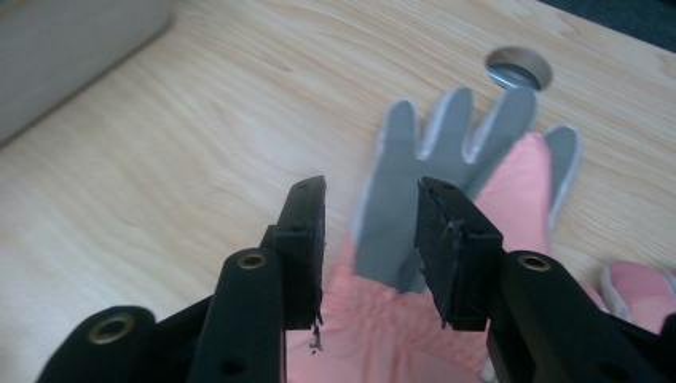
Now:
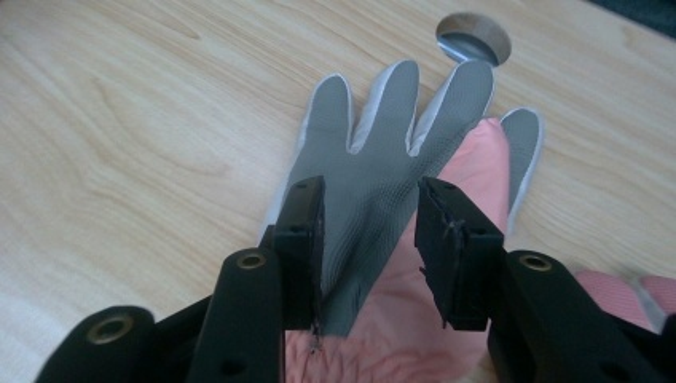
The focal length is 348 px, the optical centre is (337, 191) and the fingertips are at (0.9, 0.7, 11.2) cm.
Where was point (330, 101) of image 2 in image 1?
[399, 120]
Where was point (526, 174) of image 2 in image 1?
[566, 180]
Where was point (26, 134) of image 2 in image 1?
[167, 144]
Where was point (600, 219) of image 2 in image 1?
[636, 221]
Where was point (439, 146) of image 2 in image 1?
[491, 155]
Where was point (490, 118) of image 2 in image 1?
[533, 132]
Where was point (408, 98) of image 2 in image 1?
[463, 117]
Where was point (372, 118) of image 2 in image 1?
[433, 133]
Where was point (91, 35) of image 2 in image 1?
[209, 70]
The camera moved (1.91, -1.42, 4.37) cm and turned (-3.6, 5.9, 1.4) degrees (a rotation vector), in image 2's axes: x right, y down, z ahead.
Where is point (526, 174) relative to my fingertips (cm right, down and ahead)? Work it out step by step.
In image 1: (566, 180)
Lens distortion: small
With the camera's turn undone = (566, 180) rotated by (3.6, -5.9, -1.4) degrees = (518, 154)
Disparity in y = 154 - 174 = -20 px
Pixels from centre = 154 - 191 = -37 px
Depth = (focal length * move down - pixels from centre * move ahead) / disparity = (348 * (-1.42) - (-37) * 4.37) / (-20) = (-494.16 - (-161.69)) / (-20) = -332.47 / (-20) = 16.6 cm
Right of the camera = (x - centre x) * depth / focal length = (526 - 337) * 16.6 / 348 = 9.0 cm
Down from the camera = (y - centre y) * depth / focal length = (174 - 191) * 16.6 / 348 = -0.8 cm
From the fingertips = (right, down, depth) - fingertips = (9.0, -0.8, 16.6) - (0.9, 0.7, 11.2) = (8.1, -1.5, 5.4) cm
Between the fingers? no
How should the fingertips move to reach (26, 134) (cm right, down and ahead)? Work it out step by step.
In image 1: (167, 144)
Lens distortion: small
With the camera's turn undone = (167, 144) rotated by (3.6, -5.9, -1.4) degrees = (116, 123)
Disparity in x = 116 - 26 = 90 px
Pixels from centre = 116 - 337 = -221 px
Depth = (focal length * move right - pixels from centre * move ahead) / disparity = (348 * 1.91 - (-221) * 4.37) / 90 = (664.68 - (-965.77)) / 90 = 1630.45 / 90 = 18.1 cm
Right of the camera ~ -16.4 cm
Down from the camera ~ -3.0 cm
From the fingertips = (right, down, depth) - fingertips = (-16.4, -3.0, 18.1) - (0.9, 0.7, 11.2) = (-17.3, -3.7, 6.9) cm
Between the fingers? no
